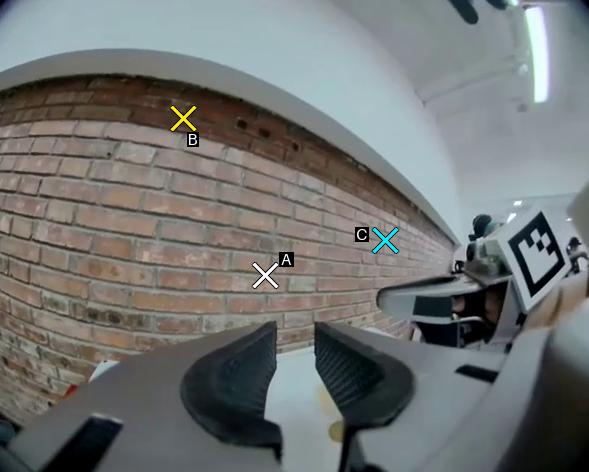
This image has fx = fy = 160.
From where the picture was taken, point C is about 81.6cm away.
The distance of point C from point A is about 67.5cm.
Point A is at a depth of 46.9cm.
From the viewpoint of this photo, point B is 35.8cm away.
